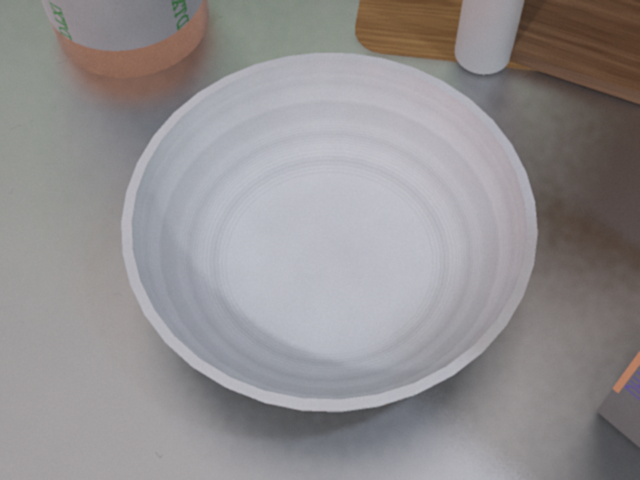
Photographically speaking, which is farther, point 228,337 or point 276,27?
point 276,27

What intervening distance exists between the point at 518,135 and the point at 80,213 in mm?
155

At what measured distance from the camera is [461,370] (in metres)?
0.288

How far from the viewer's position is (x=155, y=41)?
1.100 ft

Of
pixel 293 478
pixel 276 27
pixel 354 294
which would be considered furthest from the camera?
pixel 276 27

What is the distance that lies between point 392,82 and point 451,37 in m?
0.058

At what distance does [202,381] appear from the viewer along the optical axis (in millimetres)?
288

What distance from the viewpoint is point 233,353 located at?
0.279 metres

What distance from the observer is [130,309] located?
300 millimetres

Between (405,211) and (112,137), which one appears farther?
(112,137)

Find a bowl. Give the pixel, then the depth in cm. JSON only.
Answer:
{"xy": [329, 231], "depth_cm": 30.9}

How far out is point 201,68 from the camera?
34.9 cm

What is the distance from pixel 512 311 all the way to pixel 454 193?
0.058 m

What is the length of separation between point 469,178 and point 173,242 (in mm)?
97

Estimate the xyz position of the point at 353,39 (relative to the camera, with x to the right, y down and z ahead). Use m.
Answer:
(0.013, -0.076, 0.355)

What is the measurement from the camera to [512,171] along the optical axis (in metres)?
0.286

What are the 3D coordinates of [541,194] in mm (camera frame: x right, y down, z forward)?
(76, -16, 320)

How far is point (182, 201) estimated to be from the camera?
30.2 cm
